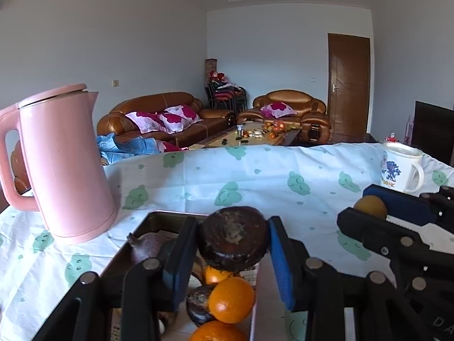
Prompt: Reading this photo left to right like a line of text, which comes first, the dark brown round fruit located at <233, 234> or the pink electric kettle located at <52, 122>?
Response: the pink electric kettle

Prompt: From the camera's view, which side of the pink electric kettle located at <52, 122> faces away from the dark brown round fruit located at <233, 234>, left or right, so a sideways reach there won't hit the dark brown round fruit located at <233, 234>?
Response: left

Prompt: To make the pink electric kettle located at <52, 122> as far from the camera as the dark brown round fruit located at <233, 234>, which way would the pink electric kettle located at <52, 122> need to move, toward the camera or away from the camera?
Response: toward the camera

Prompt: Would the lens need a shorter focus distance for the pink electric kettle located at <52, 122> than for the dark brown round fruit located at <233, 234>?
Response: no

